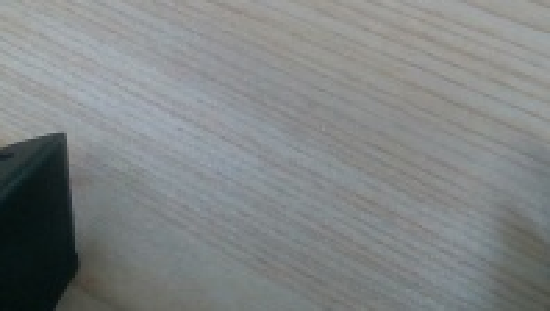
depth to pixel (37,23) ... 12 cm
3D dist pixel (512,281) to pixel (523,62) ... 5 cm
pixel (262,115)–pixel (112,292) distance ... 4 cm
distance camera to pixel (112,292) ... 10 cm
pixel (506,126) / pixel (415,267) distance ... 3 cm
